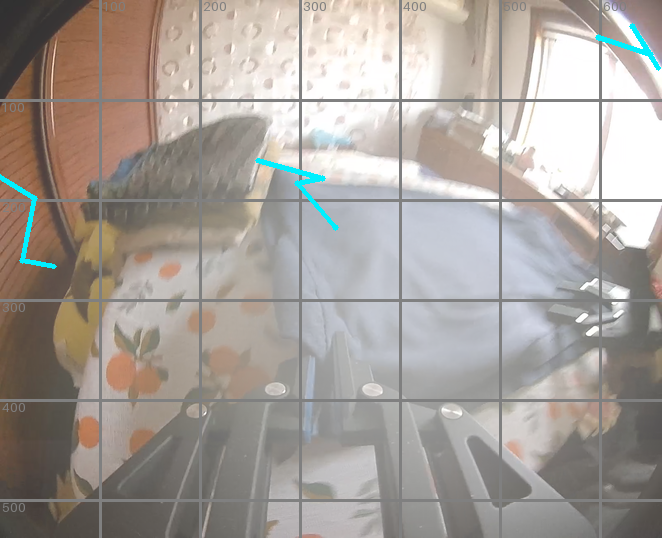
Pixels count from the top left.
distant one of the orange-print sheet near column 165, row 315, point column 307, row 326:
The orange-print sheet near column 165, row 315
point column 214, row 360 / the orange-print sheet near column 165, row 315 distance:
2.0 inches
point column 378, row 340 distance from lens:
5.6 inches
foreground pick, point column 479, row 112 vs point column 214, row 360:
Point column 214, row 360
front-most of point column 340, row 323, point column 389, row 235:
Point column 340, row 323
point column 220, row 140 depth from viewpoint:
9.6 inches
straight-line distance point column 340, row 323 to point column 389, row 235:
4.8 inches
